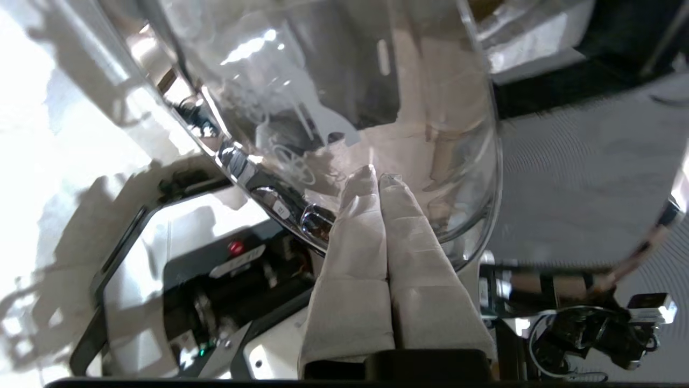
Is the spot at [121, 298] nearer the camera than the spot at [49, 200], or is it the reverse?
spot at [121, 298]
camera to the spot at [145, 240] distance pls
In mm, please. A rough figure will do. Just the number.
576
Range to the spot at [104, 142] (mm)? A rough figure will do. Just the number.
721
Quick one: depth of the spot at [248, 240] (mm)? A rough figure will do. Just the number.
691
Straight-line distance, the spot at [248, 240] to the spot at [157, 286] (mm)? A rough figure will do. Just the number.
174
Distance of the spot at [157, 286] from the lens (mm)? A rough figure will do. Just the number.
604
